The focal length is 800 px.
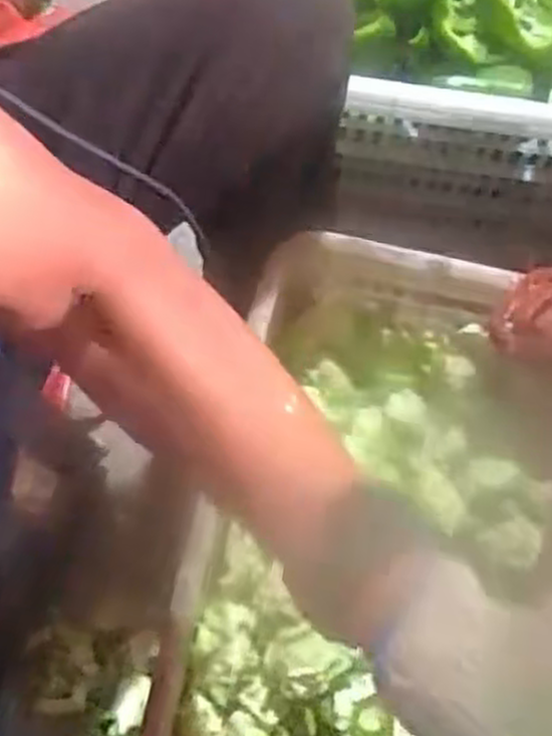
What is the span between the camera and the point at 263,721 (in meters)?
0.582

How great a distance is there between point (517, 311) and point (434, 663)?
327mm

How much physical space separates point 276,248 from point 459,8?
0.309 metres

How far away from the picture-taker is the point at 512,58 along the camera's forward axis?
0.698 metres

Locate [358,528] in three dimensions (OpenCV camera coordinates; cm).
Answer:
(3.1, 5.6, 32.3)

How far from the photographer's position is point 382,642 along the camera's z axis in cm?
31.1

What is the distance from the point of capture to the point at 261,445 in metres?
0.328

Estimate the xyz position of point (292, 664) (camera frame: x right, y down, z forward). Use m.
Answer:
(0.009, 0.176, 0.551)

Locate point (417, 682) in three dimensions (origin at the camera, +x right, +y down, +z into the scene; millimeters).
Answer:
(47, 102, 305)

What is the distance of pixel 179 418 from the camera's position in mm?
338

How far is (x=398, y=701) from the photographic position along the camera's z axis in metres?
0.306

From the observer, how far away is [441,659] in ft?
1.005

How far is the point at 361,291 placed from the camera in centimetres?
65.9

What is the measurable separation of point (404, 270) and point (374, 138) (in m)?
0.182

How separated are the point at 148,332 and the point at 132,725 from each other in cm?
53.2

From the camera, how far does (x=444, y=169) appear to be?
2.473 ft
